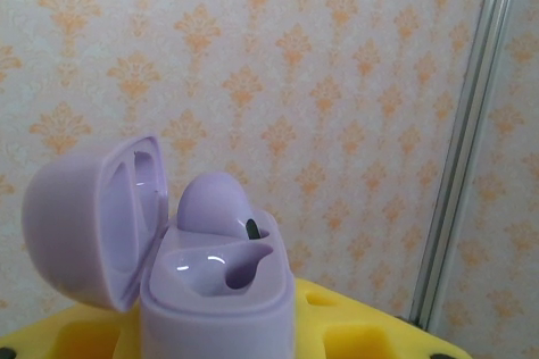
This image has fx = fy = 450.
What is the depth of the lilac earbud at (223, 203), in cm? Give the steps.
Physical span ≈ 1.2 cm
Endpoints: (181, 198), (250, 207)
Span in the image = √((250 − 181)² + (207 − 198)²) = 70 px
Distance from the camera = focal length × physical span / span in the image = 450 × 1.2 / 70 = 7.7 cm
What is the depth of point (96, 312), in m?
0.074
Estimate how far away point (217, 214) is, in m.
0.075
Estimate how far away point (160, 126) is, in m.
0.511
